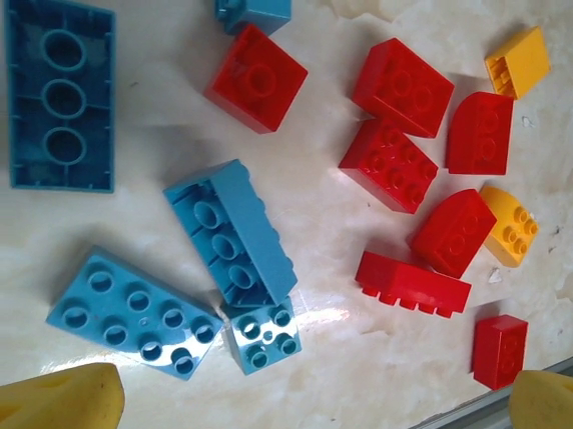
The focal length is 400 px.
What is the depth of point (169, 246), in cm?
18.2
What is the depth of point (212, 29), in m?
0.174
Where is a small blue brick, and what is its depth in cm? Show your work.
Pixel: (116, 307)
Opposite edges: (70, 284), (202, 356)
Size in pixels = sqrt((202 - 70)**2 + (356 - 284)**2) = 150 px
Physical size ~ 6.2 cm
Depth = focal length * physical size / size in pixels = 400 * 6.2 / 150 = 16.5 cm
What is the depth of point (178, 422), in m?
0.199
